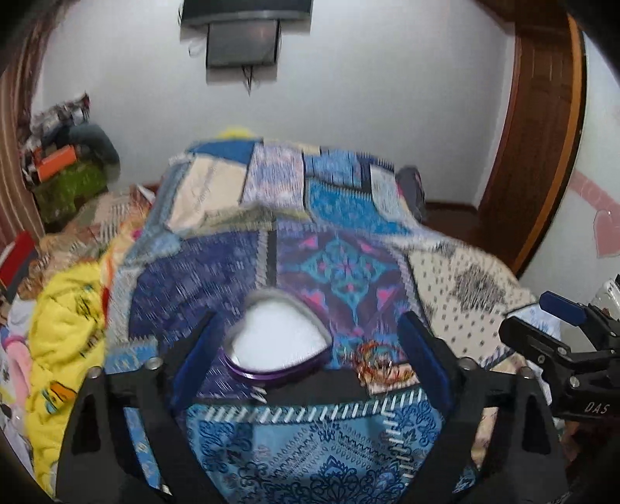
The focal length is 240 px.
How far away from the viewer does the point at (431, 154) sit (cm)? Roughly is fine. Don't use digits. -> one hundred fifty-six centimetres
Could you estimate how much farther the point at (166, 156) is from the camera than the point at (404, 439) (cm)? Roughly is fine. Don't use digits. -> one hundred ten centimetres
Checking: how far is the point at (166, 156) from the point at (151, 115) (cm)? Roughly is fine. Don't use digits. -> thirty-one centimetres
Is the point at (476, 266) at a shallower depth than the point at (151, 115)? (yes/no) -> yes
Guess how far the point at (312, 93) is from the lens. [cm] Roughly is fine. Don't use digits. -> one hundred twenty centimetres
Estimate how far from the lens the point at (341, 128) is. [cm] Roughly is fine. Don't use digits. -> one hundred thirty-seven centimetres
